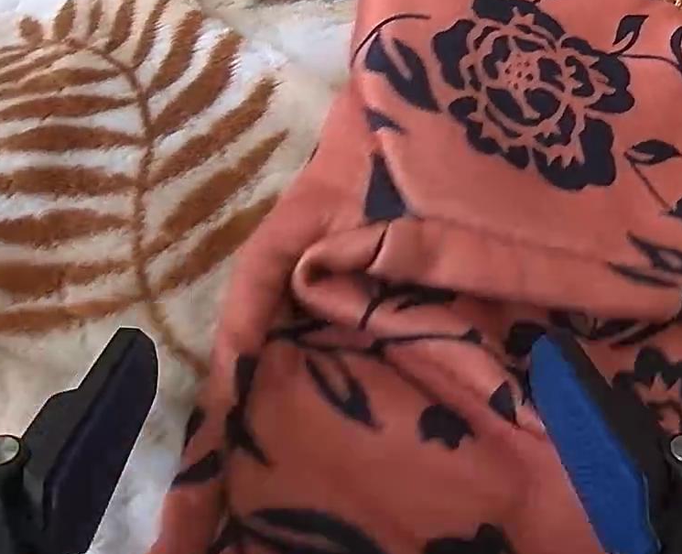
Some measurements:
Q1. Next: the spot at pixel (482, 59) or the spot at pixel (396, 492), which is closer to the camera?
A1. Going with the spot at pixel (396, 492).

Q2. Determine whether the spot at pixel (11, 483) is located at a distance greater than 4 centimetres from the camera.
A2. yes

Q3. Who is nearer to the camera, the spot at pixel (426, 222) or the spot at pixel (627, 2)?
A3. The spot at pixel (426, 222) is in front.

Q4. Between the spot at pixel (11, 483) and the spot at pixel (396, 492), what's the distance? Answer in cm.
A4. My estimate is 7.7 centimetres.

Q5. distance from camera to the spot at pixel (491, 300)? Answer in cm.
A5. Somewhere near 13.0 centimetres.

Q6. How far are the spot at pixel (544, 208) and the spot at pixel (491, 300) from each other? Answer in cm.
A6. Around 2.9 centimetres.

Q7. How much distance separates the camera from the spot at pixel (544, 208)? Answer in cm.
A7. That's 13.6 centimetres.

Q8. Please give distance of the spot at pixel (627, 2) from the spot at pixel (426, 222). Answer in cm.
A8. Roughly 14.2 centimetres.

